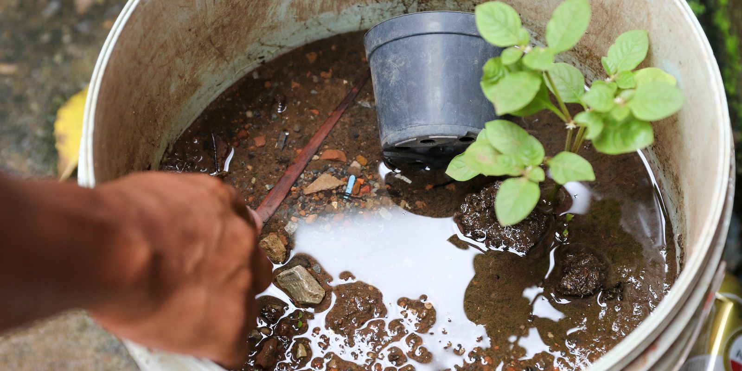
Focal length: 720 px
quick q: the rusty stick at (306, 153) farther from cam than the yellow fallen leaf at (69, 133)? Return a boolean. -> false
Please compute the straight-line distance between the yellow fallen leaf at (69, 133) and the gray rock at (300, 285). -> 0.221 meters
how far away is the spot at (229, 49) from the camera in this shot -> 0.428 meters
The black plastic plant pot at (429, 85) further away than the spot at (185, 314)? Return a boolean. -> true
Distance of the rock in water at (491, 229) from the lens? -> 0.387 meters
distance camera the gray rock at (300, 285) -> 0.376 meters
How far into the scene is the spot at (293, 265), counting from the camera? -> 0.389 meters
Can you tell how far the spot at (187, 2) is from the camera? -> 0.384 meters
